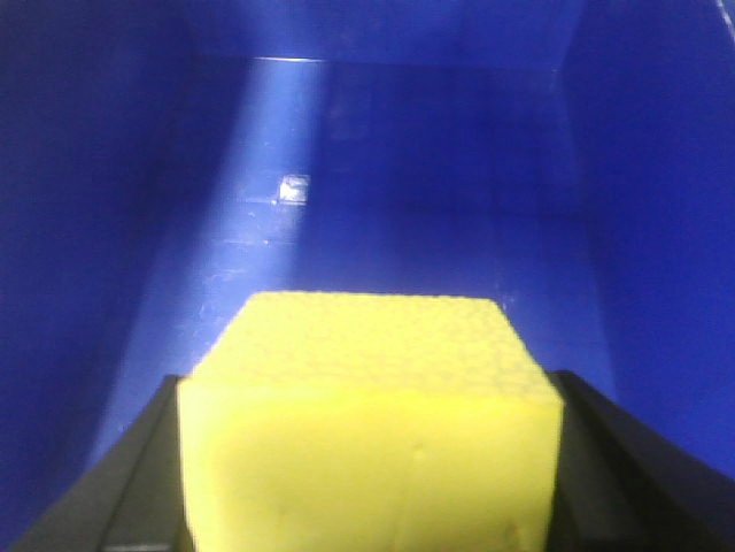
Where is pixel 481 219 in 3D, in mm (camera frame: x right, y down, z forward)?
(82, -28, 407)

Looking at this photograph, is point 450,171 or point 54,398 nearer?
point 54,398

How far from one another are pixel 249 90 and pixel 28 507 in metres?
0.335

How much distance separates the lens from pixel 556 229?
0.401m

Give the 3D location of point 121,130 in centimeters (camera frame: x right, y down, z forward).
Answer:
(-15.7, -8.1, 36.6)

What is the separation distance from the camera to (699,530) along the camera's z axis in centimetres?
6.4

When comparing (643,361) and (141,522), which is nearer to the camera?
(141,522)

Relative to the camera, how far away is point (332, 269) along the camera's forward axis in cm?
38.1

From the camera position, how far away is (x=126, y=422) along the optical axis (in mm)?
323

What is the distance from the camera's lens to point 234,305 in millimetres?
364

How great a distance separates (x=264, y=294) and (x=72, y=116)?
0.258 metres

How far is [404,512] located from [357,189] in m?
0.355

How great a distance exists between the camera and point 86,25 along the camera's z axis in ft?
1.059

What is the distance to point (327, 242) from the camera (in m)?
0.395

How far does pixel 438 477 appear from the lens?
7.5cm

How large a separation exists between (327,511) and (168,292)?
31.8cm

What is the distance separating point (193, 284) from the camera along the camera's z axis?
373 millimetres

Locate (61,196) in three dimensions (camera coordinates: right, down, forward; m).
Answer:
(-0.162, -0.033, 0.304)

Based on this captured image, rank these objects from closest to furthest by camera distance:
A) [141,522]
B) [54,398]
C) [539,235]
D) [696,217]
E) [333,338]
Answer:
1. [141,522]
2. [333,338]
3. [696,217]
4. [54,398]
5. [539,235]

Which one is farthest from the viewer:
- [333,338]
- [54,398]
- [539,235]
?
[539,235]

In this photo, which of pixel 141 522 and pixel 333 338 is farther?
pixel 333 338

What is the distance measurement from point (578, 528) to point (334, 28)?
452mm

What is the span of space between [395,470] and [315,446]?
1.1 centimetres
